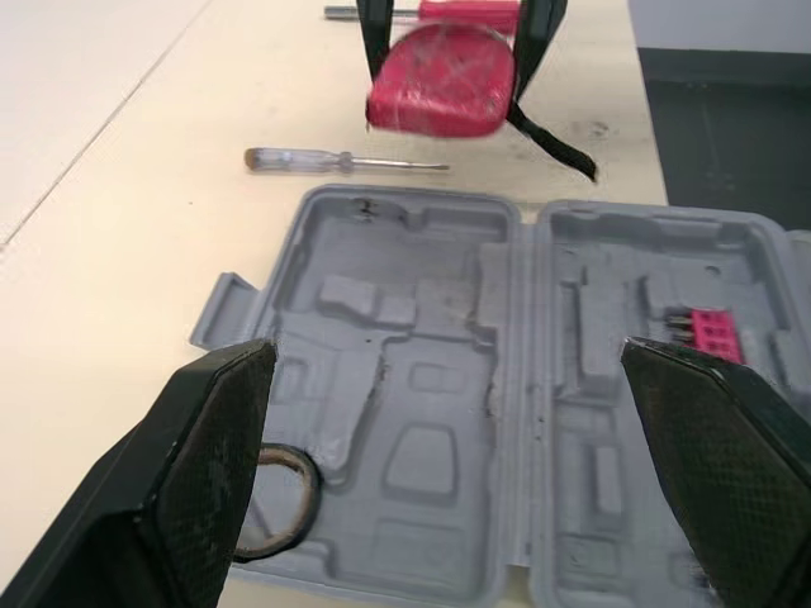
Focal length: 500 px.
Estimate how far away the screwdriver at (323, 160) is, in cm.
32.2
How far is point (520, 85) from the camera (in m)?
0.209
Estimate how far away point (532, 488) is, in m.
0.177
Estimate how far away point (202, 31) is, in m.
0.438
